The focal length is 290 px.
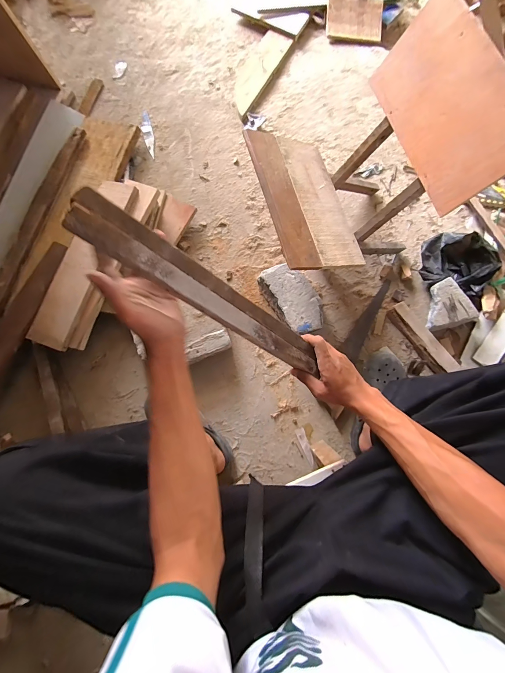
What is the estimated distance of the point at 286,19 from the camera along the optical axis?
97.0 centimetres

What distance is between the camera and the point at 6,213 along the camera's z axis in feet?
2.861

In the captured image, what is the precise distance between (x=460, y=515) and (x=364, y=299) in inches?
23.21

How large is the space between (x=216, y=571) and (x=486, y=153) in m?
0.705

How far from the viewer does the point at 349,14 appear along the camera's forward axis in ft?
3.122

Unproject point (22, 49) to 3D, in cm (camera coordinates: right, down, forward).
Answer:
(-67.5, -84.7, 84.2)

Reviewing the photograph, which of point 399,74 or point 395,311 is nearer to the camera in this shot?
point 399,74

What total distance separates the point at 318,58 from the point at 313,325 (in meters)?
0.987

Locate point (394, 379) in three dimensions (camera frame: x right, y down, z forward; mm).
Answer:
(363, 107, 716)

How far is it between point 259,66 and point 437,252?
2.864ft

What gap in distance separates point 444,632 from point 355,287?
700 millimetres

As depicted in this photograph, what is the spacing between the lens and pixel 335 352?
481mm

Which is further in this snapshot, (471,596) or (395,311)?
(395,311)

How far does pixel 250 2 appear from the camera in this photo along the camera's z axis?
1.004 m

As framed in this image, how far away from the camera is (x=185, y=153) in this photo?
927 mm

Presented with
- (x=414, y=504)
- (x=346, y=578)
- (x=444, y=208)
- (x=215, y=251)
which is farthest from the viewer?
(x=215, y=251)

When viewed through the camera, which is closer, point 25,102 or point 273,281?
point 273,281

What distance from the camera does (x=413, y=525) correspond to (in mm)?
379

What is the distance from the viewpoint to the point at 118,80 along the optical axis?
0.988 metres

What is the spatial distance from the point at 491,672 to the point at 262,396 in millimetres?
587

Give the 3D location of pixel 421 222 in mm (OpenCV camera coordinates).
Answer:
(523, -354, 848)

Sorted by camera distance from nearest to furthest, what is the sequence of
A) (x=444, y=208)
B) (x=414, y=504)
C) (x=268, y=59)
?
(x=414, y=504)
(x=444, y=208)
(x=268, y=59)

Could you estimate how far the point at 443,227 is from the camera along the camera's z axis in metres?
0.849
